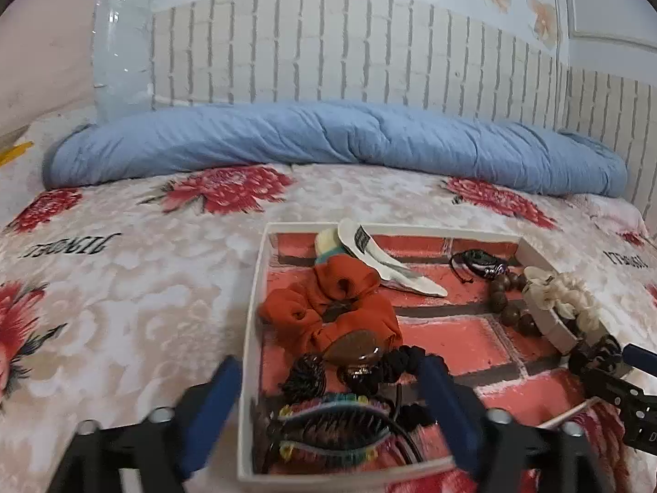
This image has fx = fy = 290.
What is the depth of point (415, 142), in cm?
59.1
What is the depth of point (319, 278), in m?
0.21
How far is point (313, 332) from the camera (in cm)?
17.9
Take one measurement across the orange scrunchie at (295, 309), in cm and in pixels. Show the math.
Real size ≈ 8.1 cm
Edge pixels: (277, 339), (380, 294)
Size in pixels = sqrt((380 - 277)^2 + (339 - 294)^2) = 112 px
